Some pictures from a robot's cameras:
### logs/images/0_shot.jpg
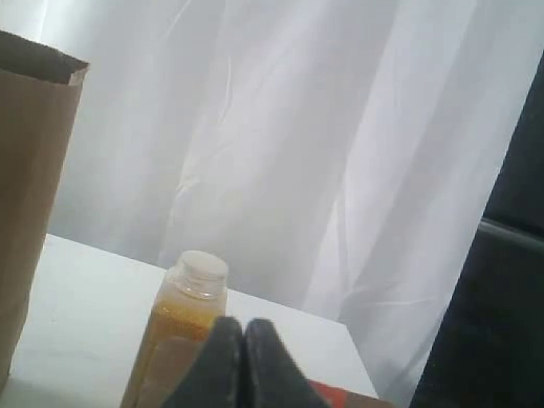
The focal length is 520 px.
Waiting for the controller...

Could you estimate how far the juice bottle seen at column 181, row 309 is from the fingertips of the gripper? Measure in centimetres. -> From the end effector fingertips to the juice bottle seen at column 181, row 309 it is 25.2cm.
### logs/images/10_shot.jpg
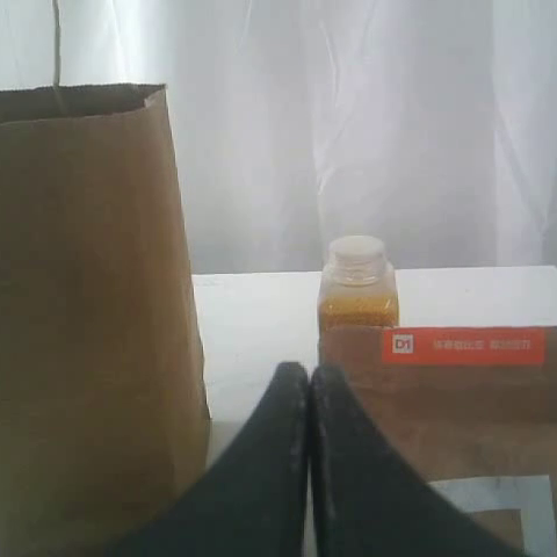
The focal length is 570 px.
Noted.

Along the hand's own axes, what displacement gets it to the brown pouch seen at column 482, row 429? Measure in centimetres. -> To bring the fingertips to the brown pouch seen at column 482, row 429, the gripper must move 7.3cm right, 7.7cm down and 9.3cm forward.
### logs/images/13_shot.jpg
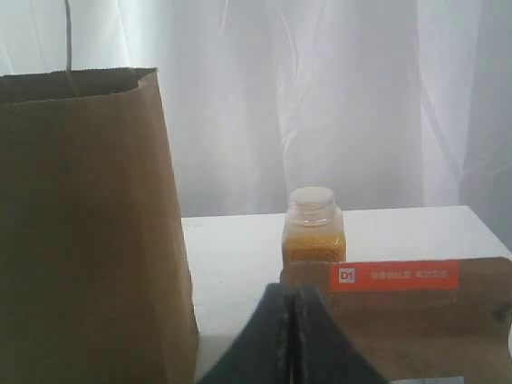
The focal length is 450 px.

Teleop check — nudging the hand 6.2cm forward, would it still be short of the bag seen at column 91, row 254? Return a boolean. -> true
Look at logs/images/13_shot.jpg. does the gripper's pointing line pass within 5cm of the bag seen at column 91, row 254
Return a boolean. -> false
